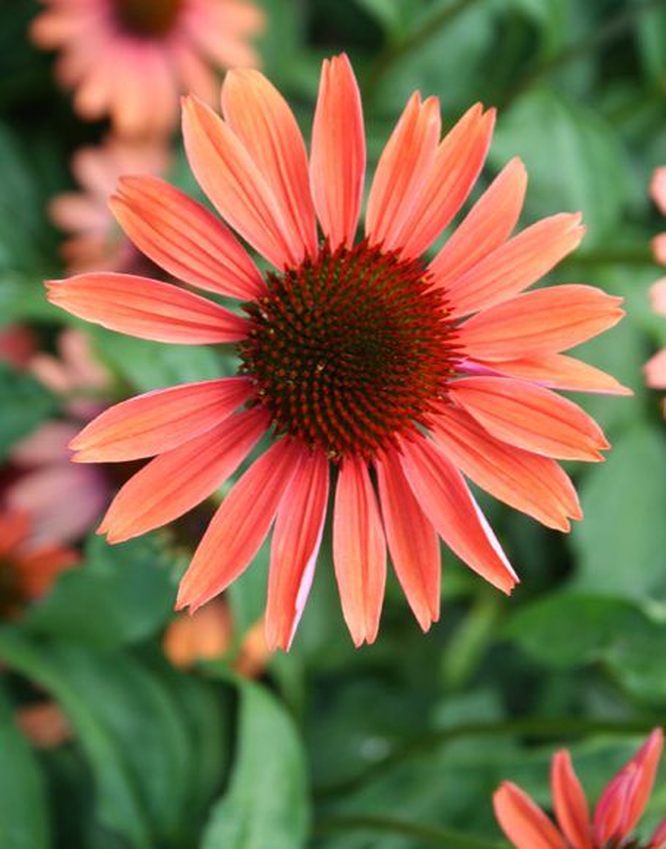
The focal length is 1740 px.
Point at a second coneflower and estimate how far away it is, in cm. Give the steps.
Location: (347, 354)
Edges: (259, 73), (426, 627)
Size in pixels = √((426 - 259)² + (627 - 73)²) = 579 px
Actual size ≈ 8.7 cm
Depth = focal length × actual size / size in pixels = 1740 × 8.7 / 579 = 26.1 cm
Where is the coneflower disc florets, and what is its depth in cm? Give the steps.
Location: (349, 349)
Edges: (275, 428), (425, 270)
Size in pixels = √((425 - 275)² + (428 - 270)²) = 218 px
Actual size ≈ 3.4 cm
Depth = focal length × actual size / size in pixels = 1740 × 3.4 / 218 = 27.1 cm
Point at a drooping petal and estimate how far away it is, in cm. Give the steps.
Location: (147, 309)
Edges: (46, 284), (246, 331)
Size in pixels = √((246 - 46)² + (331 - 284)²) = 205 px
Actual size ≈ 3.0 cm
Depth = focal length × actual size / size in pixels = 1740 × 3.0 / 205 = 25.5 cm
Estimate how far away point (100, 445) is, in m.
0.244
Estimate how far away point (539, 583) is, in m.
0.387
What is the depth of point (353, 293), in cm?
26.8
